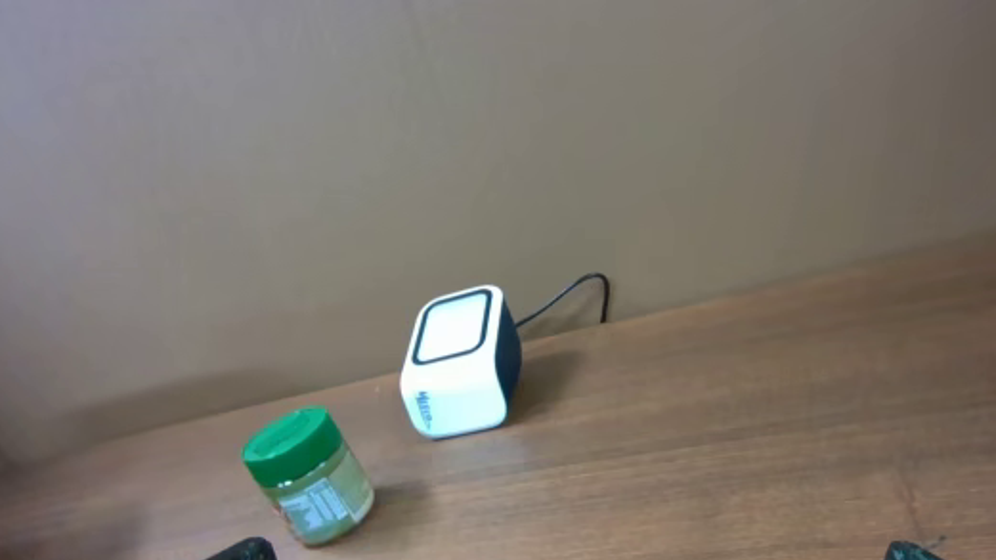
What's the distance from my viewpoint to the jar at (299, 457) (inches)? 16.8 inches.
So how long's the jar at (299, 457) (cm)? 9.7 centimeters.
